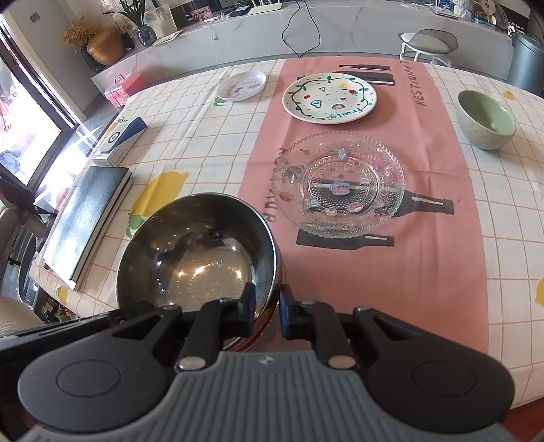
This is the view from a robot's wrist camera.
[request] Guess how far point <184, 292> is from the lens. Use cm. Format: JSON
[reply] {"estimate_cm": 18.3}
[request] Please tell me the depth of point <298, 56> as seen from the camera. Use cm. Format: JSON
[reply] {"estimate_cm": 121.6}
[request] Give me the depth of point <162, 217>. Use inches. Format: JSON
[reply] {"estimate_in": 7.3}
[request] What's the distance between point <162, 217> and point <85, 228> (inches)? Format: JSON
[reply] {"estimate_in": 10.0}
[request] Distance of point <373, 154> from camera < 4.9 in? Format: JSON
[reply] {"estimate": false}
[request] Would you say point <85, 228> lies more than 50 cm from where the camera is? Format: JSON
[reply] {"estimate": false}
